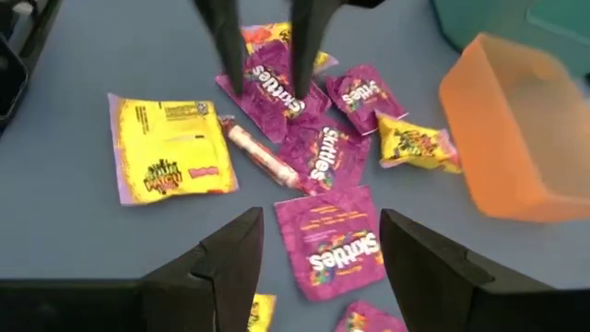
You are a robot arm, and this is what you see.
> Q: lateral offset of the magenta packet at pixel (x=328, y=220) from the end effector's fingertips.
Right by 1.3 cm
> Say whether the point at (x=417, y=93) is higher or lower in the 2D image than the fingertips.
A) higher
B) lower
A)
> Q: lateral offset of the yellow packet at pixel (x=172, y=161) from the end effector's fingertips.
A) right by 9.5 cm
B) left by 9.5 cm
B)
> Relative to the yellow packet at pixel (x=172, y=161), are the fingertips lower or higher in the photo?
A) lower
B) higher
A)
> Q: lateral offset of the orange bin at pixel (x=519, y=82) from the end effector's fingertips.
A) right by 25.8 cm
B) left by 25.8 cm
A)
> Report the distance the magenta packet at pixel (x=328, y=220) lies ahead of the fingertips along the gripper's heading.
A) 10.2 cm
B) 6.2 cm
A)
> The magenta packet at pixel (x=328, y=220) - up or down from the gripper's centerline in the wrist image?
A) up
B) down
B)
